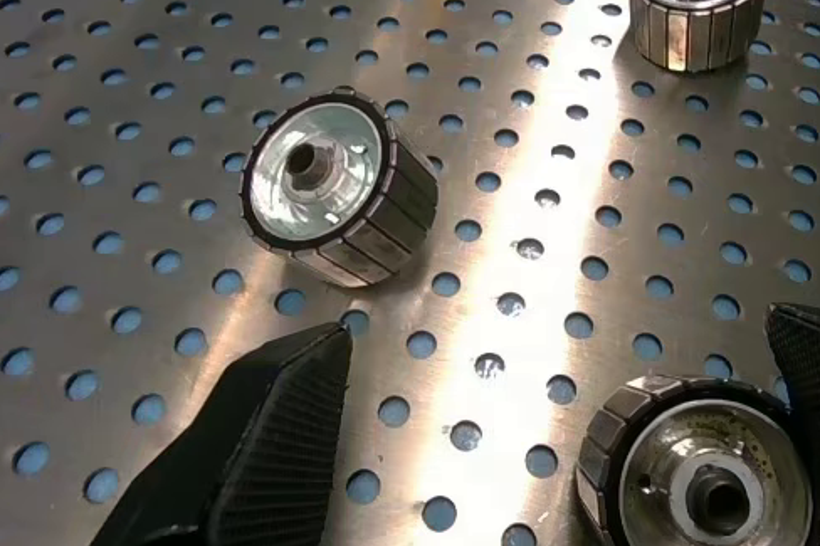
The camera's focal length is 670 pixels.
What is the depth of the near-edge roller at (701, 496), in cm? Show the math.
Actual size ≈ 3.2 cm
Endpoints: (597, 535), (800, 460)
Size in pixels = sqrt((800 - 597)^2 + (535 - 460)^2) = 216 px
Distance = focal length * actual size / size in pixels = 670 * 3.2 / 216 = 9.9 cm
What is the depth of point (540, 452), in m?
0.12
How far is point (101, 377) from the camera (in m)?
0.12
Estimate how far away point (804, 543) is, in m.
0.09
